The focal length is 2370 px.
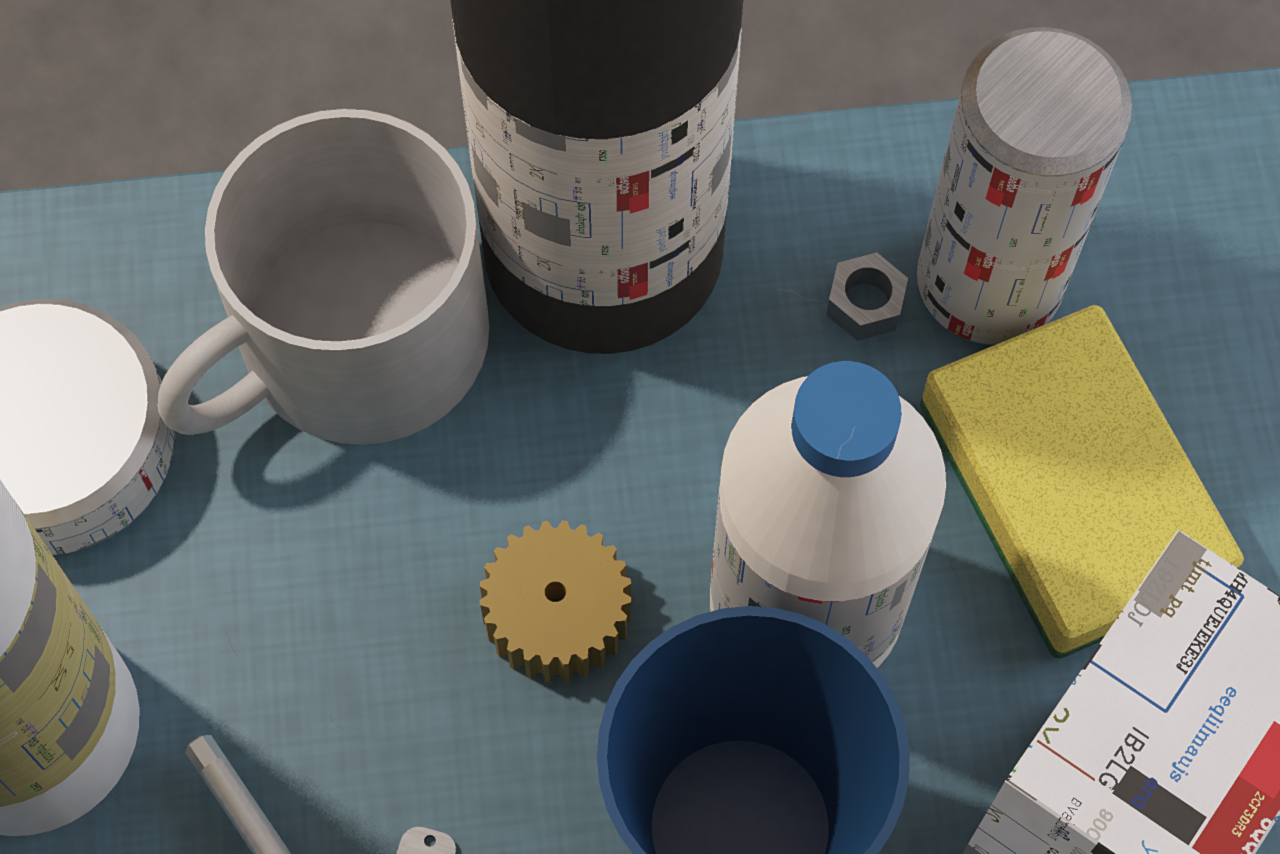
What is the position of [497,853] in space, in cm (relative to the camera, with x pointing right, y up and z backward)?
(-4.7, -14.0, -78.0)

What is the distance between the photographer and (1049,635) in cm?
79.8

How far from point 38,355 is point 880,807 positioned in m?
0.326

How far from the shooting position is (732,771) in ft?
2.579

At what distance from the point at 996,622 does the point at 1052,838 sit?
18.0cm

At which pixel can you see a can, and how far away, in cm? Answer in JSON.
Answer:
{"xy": [1021, 182], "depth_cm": 73.7}

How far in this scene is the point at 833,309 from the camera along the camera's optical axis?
84.6 cm

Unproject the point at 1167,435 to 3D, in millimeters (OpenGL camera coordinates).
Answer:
(180, -3, -809)

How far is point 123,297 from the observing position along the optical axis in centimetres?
85.7

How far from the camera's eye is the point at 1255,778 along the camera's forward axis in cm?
62.3

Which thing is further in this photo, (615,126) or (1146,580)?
(615,126)

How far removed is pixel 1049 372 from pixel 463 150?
0.760ft

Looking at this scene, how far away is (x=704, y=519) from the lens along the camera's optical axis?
0.825m

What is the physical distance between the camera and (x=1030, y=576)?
79.3 cm

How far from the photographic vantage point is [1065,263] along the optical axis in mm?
799

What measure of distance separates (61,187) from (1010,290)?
348mm

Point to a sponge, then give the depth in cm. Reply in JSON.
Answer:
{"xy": [1070, 471], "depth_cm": 80.4}

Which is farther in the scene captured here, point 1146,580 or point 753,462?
point 753,462
